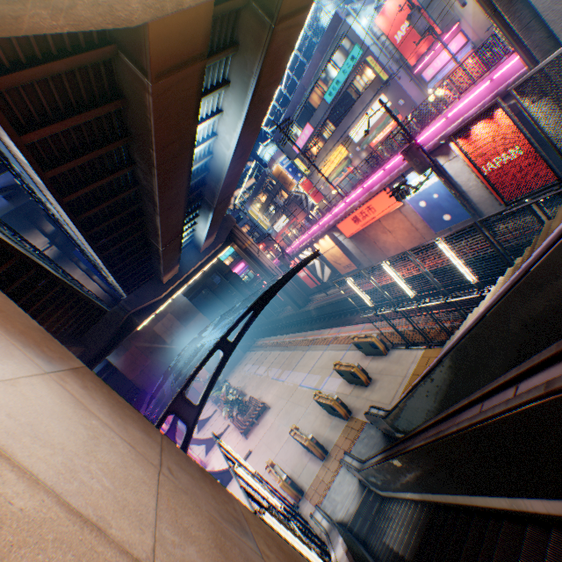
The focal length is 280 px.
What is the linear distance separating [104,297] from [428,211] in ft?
141

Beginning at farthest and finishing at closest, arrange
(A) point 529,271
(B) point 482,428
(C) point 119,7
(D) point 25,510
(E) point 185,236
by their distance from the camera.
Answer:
1. (E) point 185,236
2. (C) point 119,7
3. (A) point 529,271
4. (B) point 482,428
5. (D) point 25,510

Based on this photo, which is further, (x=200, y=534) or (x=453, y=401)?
(x=453, y=401)

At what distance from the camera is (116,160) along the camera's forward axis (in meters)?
11.6

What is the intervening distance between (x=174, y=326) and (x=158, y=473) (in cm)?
3941

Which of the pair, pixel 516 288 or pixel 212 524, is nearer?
pixel 212 524

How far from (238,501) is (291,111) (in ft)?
123

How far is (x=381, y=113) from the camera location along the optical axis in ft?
89.5

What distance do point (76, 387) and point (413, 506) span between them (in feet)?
23.3

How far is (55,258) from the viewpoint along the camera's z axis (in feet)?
131

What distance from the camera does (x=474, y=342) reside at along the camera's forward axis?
452 centimetres

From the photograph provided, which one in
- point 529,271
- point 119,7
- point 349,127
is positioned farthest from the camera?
point 349,127

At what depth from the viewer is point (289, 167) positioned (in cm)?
4528

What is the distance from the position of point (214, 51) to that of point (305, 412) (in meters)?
18.3

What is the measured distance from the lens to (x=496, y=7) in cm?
973

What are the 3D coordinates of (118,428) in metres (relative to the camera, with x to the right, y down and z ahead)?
(-1.72, 1.56, 2.99)

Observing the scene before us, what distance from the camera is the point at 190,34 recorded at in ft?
24.5

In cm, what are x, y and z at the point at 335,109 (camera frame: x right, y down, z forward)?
(575, -1829, 2994)

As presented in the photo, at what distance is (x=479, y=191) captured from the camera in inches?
637

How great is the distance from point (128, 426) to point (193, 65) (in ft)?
31.8

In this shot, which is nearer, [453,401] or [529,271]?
[529,271]

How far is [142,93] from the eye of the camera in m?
8.36

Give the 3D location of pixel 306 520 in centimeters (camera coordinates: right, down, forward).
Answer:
(94, 896, 1052)
